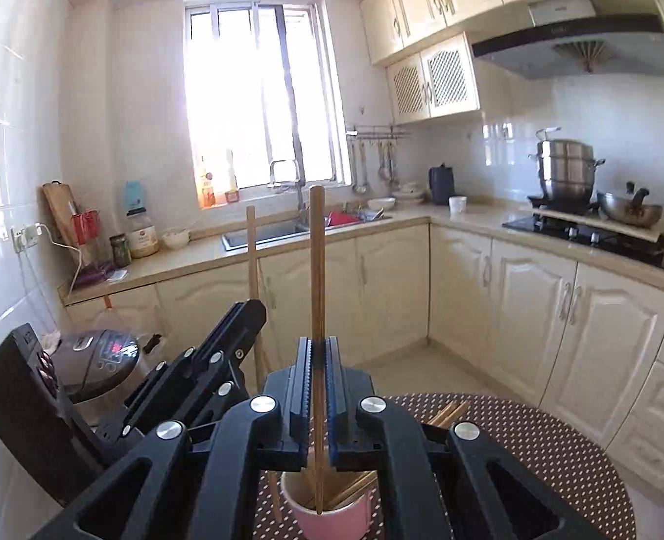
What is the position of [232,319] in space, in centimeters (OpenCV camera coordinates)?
(-5.9, 2.9, 17.2)

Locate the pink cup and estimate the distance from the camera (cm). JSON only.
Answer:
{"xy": [335, 519], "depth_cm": 19.8}

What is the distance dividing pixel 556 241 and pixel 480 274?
40.9 centimetres

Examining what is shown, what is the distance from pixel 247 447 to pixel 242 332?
0.354 ft

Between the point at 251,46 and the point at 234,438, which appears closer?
the point at 234,438

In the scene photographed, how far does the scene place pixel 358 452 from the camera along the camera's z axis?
2.58 inches

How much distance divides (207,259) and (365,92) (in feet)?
4.894

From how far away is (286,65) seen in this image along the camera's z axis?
164.3cm

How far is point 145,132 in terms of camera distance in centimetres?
131.5

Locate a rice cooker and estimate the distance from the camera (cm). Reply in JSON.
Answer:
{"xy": [95, 360], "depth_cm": 46.9}

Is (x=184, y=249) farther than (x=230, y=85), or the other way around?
(x=230, y=85)

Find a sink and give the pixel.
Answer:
[267,230]

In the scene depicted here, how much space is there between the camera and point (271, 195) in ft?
5.589

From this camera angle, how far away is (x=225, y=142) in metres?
1.615

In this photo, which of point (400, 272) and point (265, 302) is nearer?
point (265, 302)

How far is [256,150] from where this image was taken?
172.5 cm

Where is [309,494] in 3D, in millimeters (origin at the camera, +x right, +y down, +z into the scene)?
(-19, 207, 225)

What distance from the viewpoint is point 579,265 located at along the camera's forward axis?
0.777 m

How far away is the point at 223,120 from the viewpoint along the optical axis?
1.577 m

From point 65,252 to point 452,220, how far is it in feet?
5.768
